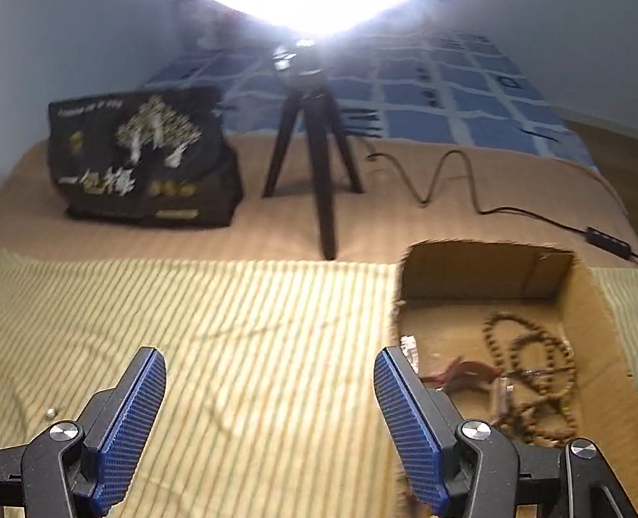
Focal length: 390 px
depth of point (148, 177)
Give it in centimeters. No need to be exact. I'd estimate 39 centimeters.
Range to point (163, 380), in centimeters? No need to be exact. About 11 centimeters from the camera.
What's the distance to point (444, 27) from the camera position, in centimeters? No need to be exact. I'd estimate 128 centimeters.
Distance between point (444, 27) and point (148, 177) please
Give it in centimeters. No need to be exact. My estimate is 138 centimeters.
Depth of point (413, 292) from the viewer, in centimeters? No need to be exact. Depth: 33 centimeters.
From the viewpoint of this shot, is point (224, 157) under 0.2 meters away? No.
